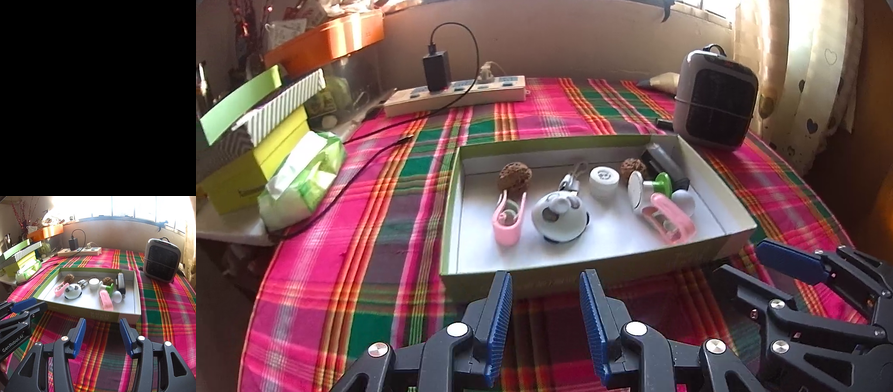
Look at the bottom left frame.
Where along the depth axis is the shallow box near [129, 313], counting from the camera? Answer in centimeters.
About 14.2 cm.

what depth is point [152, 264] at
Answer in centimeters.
It's about 23.8 cm away.

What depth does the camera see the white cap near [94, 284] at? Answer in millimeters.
232 mm, roughly.

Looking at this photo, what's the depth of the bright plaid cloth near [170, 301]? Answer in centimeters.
Approximately 19.5 cm.

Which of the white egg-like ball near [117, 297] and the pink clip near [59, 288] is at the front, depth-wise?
The white egg-like ball is in front.

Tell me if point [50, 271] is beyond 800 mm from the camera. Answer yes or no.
No.

